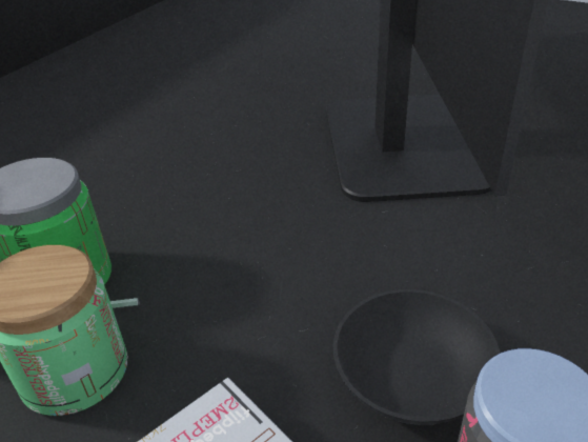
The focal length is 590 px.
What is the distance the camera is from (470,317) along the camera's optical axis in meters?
0.452

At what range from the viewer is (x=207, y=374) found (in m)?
0.459

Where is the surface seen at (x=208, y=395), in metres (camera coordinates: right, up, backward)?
(-0.056, -0.115, -0.397)

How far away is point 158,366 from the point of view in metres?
0.467

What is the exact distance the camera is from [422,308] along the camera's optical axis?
0.474 meters

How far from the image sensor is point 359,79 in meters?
0.855

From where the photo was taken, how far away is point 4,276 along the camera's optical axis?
0.406 meters

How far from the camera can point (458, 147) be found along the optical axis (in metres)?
0.680

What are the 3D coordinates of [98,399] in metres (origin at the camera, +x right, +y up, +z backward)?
(-0.141, -0.129, -0.436)

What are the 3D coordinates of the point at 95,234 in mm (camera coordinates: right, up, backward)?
(-168, -11, -511)

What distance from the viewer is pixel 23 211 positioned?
1.487 ft

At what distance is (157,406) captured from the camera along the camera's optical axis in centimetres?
43.9
